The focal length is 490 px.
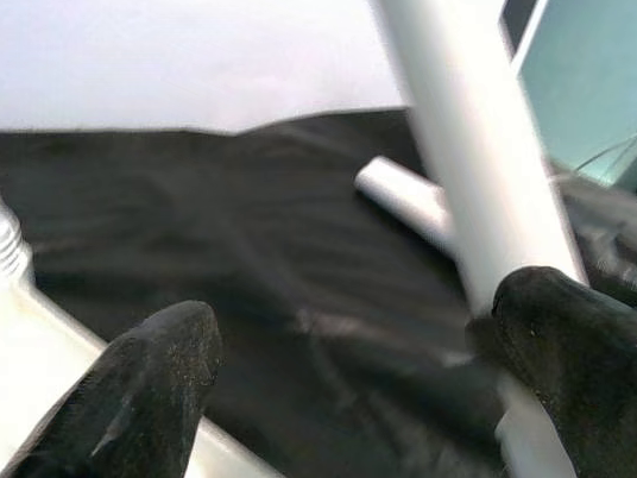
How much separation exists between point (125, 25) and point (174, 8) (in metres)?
0.048

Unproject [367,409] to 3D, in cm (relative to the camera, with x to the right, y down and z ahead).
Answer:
(2.8, 9.8, 27.3)

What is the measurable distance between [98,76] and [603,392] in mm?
489

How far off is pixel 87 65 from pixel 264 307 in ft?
0.966

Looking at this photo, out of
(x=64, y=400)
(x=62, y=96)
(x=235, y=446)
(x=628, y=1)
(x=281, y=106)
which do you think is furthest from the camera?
(x=628, y=1)

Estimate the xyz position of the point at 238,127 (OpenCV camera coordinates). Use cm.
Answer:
(-9.4, -12.9, 56.4)

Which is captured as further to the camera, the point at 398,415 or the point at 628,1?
the point at 628,1

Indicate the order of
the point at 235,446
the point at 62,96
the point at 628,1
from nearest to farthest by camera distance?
the point at 235,446 → the point at 62,96 → the point at 628,1

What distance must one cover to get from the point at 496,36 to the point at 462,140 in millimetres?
35

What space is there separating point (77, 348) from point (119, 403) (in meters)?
0.215

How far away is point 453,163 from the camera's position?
0.506ft

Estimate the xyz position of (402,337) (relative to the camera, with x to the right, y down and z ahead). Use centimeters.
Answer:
(5.7, 6.7, 32.8)

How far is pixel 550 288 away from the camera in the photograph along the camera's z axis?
8.9 cm

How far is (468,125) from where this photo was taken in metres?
0.150

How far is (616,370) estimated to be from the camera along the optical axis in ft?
0.221

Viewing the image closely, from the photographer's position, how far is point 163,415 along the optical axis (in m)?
0.069

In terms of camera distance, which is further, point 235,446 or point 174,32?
point 174,32

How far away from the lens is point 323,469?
23.8 cm

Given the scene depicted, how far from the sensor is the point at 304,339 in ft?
1.010

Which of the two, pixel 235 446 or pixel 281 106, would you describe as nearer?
pixel 235 446

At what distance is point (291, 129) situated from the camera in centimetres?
58.3

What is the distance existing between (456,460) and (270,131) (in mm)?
418

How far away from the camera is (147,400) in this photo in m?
0.065
